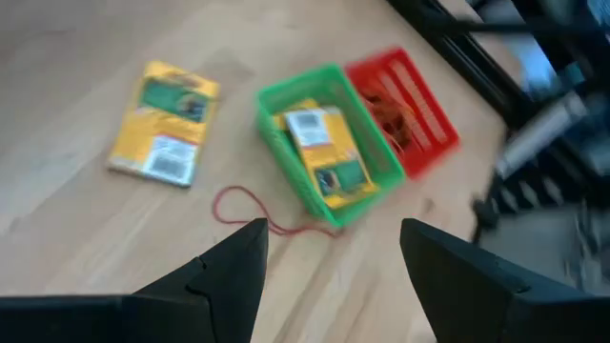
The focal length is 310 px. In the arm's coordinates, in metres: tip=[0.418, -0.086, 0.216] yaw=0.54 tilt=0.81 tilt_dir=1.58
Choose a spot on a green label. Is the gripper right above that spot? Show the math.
Green label: pixel (173, 99)
Where the gripper would land: (212, 259)
Error right in the picture ≈ -0.053 m
Error up in the picture ≈ 0.152 m
Picture right, in the arm's axes = (cos(yaw), sin(yaw)) = (cos(0.54), sin(0.54)) = (0.858, 0.514)
Picture up, in the arm's axes = (-sin(yaw), cos(yaw)) = (-0.514, 0.858)
Move = error right × picture right + error up × picture up = -0.053 × (0.858, 0.514) + 0.152 × (-0.514, 0.858) = (-0.124, 0.103) m
Goal = tip + move = (0.418, -0.086) + (-0.124, 0.103) = (0.294, 0.017) m
Length of the move = √((-0.124)² + 0.103²) = 0.161 m
Lined up (within 0.02 m)? 0.161 ≥ 0.02, so no
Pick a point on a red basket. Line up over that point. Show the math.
Red basket: pixel (418, 105)
Where the gripper would land: (212, 259)
Error right in the picture ≈ 0.235 m
Error up in the picture ≈ 0.198 m
Picture right, in the arm's axes = (cos(yaw), sin(yaw)) = (cos(0.54), sin(0.54)) = (0.858, 0.514)
Picture up, in the arm's axes = (-sin(yaw), cos(yaw)) = (-0.514, 0.858)
Move = error right × picture right + error up × picture up = 0.235 × (0.858, 0.514) + 0.198 × (-0.514, 0.858) = (0.100, 0.291) m
Goal = tip + move = (0.418, -0.086) + (0.100, 0.291) = (0.518, 0.205) m
Length of the move = √(0.100² + 0.291²) = 0.308 m
Lined up to begin with (within 0.02 m)? 0.308 ≥ 0.02, so no
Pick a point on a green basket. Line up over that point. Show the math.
Green basket: pixel (276, 120)
Where the gripper would land: (212, 259)
Error right in the picture ≈ 0.047 m
Error up in the picture ≈ 0.140 m
Picture right, in the arm's axes = (cos(yaw), sin(yaw)) = (cos(0.54), sin(0.54)) = (0.858, 0.514)
Picture up, in the arm's axes = (-sin(yaw), cos(yaw)) = (-0.514, 0.858)
Move = error right × picture right + error up × picture up = 0.047 × (0.858, 0.514) + 0.140 × (-0.514, 0.858) = (-0.032, 0.144) m
Goal = tip + move = (0.418, -0.086) + (-0.032, 0.144) = (0.386, 0.058) m
Length of the move = √((-0.032)² + 0.144²) = 0.148 m
Lined up to begin with (within 0.02 m)? 0.148 ≥ 0.02, so no
